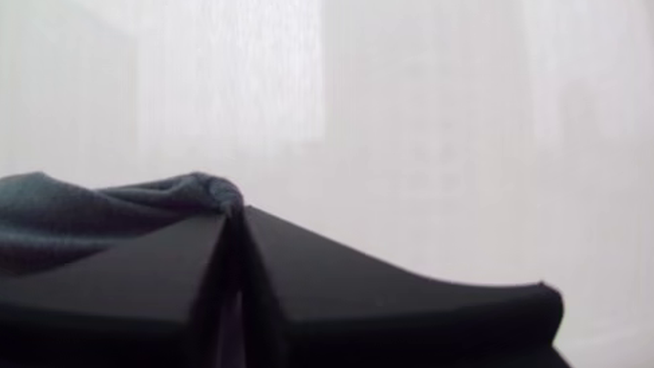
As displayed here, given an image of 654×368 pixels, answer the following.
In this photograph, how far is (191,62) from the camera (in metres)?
0.583

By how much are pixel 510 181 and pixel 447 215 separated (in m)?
0.095

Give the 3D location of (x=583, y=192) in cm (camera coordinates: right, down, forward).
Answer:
(35.8, 2.8, 57.2)

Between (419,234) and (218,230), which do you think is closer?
(218,230)

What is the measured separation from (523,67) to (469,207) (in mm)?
193

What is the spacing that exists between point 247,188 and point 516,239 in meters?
0.364

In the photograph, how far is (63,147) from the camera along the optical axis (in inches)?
23.77

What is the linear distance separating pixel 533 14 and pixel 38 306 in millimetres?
643

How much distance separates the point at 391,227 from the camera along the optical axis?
1.928ft

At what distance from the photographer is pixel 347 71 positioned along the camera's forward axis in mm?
572

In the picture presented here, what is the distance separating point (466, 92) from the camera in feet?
1.859

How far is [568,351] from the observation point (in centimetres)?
58.9

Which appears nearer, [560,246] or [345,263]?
[345,263]

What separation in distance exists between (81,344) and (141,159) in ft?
2.000

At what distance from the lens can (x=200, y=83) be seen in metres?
0.584

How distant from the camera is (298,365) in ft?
0.136

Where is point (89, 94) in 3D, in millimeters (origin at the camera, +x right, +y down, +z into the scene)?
(-342, -123, 596)

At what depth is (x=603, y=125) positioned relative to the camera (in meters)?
0.562

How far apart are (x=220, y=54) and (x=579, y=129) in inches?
19.77

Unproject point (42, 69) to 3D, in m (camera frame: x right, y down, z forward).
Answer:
(-0.435, -0.166, 0.596)

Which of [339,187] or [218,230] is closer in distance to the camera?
[218,230]
